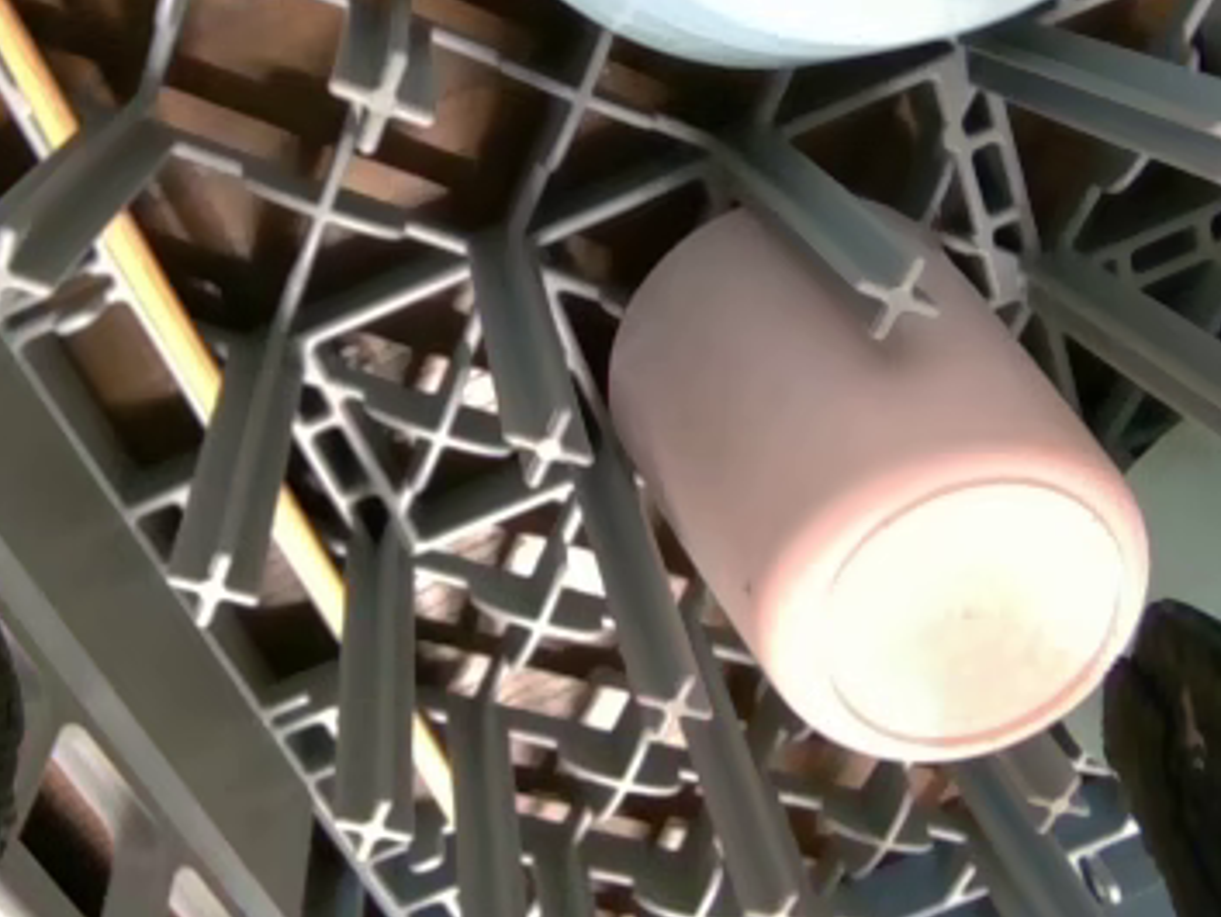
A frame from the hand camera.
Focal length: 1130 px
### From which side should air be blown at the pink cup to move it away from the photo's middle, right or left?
left

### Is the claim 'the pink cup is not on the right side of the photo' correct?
no

